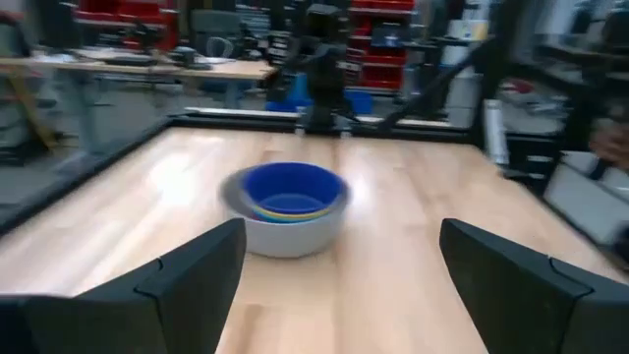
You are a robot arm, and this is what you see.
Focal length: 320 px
[request] How deep is the grey bowl at pixel (285, 234) relative to the fingertips, in the gripper's pointing direction?
Options: 0.036 m | 0.196 m | 0.063 m | 0.111 m
[reply] 0.196 m
[request] Looking at the image, how far left or right of the fingertips is the grey bowl at pixel (285, 234)?
Options: left by 0.044 m | right by 0.044 m
[reply] left by 0.044 m
